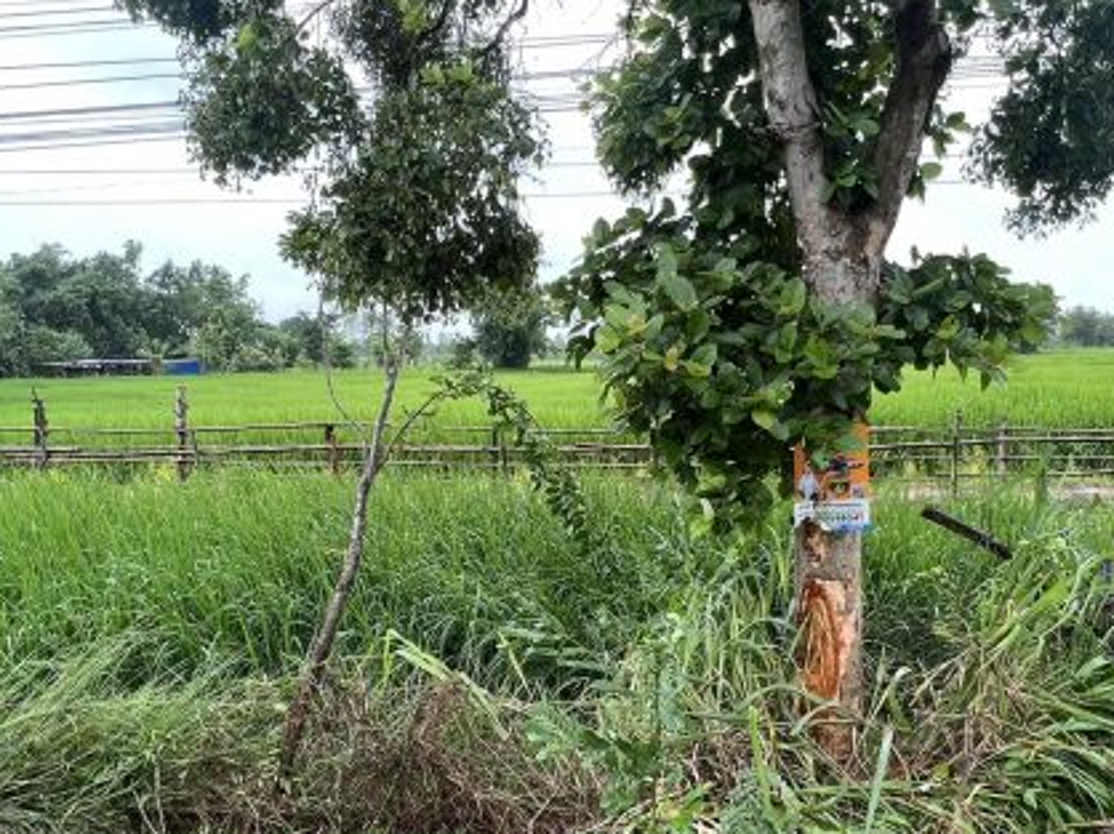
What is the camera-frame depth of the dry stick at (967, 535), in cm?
328.2
